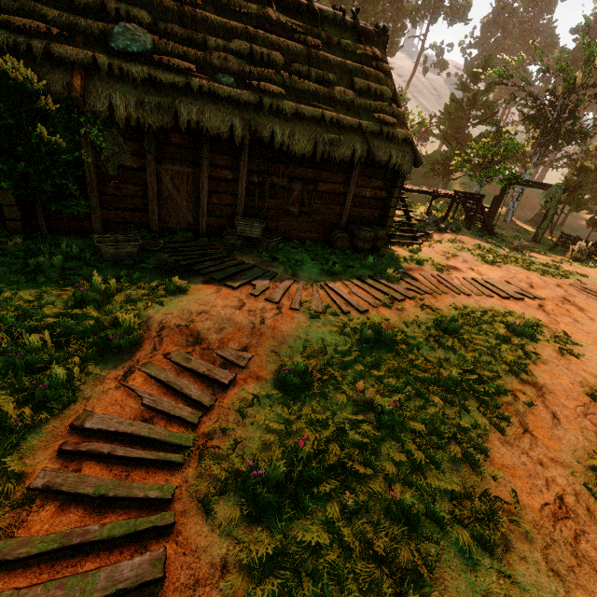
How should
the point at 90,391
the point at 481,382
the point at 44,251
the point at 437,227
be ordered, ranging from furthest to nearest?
the point at 437,227
the point at 44,251
the point at 481,382
the point at 90,391

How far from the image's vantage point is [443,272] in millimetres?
10680

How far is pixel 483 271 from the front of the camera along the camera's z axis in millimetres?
11453

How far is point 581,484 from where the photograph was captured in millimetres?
4090

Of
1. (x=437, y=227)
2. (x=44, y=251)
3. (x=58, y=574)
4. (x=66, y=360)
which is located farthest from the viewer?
(x=437, y=227)

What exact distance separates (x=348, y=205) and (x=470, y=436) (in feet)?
28.6

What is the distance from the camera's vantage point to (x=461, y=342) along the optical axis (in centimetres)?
631

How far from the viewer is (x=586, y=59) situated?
21.7 m

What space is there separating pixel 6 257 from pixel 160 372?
4.70 meters

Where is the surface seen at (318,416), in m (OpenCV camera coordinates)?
(0.30, 1.76, 4.45)

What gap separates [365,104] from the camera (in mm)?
10508

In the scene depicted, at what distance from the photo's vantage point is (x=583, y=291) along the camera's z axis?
36.2 ft

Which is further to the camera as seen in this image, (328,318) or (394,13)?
(394,13)

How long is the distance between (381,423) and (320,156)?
8.19 m

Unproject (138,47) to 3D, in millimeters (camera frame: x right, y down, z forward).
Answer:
(-3944, -6198, 7359)

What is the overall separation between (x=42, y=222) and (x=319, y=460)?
25.9 ft

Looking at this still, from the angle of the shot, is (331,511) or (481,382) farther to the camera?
(481,382)

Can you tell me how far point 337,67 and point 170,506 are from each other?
42.8 ft

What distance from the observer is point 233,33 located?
905 centimetres

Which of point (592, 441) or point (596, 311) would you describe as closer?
point (592, 441)

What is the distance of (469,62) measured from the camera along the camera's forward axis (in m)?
45.9

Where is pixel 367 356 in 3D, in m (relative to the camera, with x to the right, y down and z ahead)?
(1.30, 1.11, 5.68)

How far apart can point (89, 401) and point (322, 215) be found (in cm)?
902
